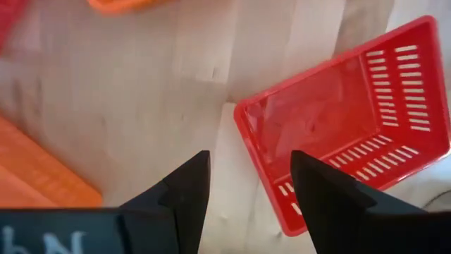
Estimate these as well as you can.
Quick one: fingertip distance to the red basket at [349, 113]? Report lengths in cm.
15.7

